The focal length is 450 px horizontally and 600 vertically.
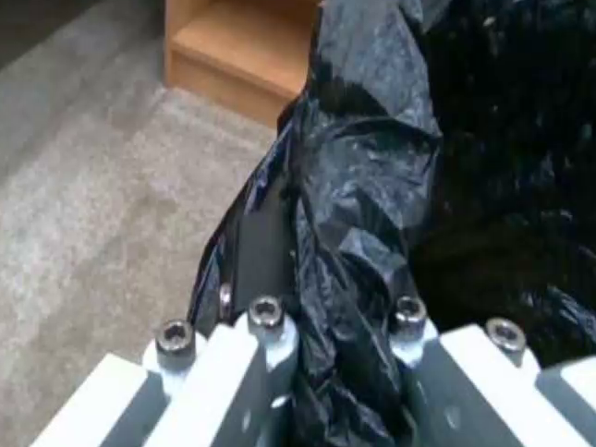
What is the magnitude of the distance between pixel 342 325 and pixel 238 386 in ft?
0.08

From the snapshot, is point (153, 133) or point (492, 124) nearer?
point (492, 124)

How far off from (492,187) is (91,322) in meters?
0.40

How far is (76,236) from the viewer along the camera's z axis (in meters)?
0.52

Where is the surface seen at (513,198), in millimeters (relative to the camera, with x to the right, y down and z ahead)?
(100, -9, 218)

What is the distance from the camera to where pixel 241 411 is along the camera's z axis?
8.3 cm

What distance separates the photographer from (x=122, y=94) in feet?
2.32

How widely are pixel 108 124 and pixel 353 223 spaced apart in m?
0.64

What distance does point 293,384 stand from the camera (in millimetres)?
98

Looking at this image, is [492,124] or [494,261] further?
[494,261]

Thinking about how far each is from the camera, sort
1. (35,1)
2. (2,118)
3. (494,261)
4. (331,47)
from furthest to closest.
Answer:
(35,1), (2,118), (494,261), (331,47)

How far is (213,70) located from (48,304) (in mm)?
383

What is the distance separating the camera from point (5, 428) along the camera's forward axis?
380 millimetres

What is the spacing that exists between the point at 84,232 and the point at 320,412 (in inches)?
19.91

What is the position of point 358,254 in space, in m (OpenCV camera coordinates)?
(0.013, 0.005, 0.097)

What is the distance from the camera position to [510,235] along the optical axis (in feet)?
0.74

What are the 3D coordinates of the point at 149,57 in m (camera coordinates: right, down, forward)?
(-0.268, -0.224, 0.790)

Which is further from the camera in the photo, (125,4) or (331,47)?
(125,4)

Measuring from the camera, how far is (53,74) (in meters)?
0.70

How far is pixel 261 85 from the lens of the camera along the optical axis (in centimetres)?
70.2

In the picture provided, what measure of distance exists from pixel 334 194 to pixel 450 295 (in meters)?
0.15

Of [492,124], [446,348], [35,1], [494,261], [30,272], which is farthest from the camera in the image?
[35,1]

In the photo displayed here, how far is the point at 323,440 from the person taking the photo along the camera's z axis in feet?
0.30
